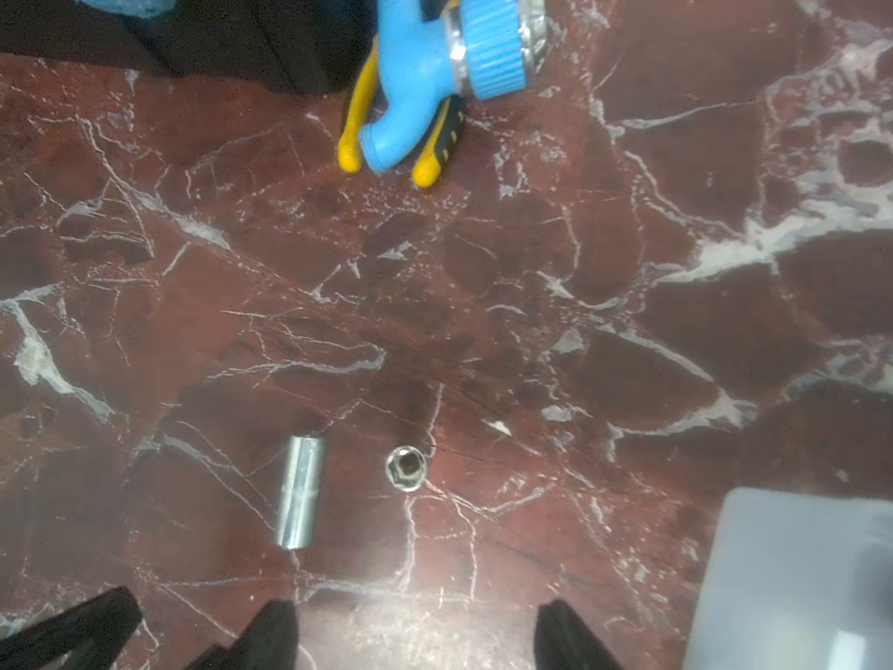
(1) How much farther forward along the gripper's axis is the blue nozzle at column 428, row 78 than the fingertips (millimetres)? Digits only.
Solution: 153
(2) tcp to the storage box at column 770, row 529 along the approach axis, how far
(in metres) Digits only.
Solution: 0.051
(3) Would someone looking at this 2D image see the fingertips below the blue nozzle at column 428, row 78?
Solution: yes
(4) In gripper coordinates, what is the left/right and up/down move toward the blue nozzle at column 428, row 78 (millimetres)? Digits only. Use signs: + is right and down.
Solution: 5, -112
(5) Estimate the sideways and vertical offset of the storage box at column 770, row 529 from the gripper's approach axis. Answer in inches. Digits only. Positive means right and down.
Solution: 4.9, 1.0
